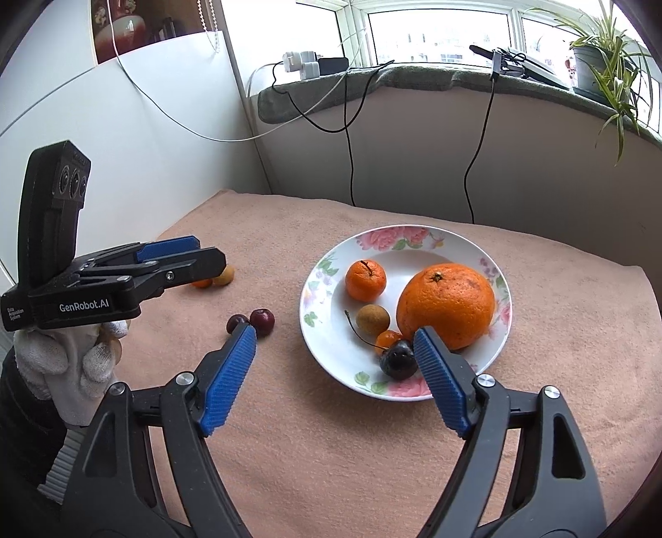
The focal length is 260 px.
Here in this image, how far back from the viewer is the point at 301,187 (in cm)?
59.0

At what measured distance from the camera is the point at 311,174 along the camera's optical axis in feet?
1.782

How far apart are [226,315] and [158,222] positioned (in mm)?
304

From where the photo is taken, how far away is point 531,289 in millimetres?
200

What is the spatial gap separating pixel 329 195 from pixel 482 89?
0.386 m

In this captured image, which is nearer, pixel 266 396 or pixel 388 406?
pixel 388 406

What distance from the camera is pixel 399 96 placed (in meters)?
0.343

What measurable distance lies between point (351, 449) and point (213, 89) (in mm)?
642

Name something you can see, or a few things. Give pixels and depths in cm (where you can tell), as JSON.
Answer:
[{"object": "small orange fruit", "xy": [388, 339]}, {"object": "dark cherry", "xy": [398, 359], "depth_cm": 14.9}]

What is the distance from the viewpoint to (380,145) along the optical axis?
0.417 m

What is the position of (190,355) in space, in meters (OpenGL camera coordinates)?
(-0.147, -0.097, -0.220)

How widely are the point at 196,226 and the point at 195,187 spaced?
0.107 meters

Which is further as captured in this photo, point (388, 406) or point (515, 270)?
point (515, 270)

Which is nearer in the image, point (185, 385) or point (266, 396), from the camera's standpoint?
point (185, 385)

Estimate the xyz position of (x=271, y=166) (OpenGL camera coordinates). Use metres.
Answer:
(-0.156, 0.241, -0.598)

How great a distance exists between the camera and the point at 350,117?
410mm

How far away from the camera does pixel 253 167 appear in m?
0.595

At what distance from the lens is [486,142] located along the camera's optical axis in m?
0.317
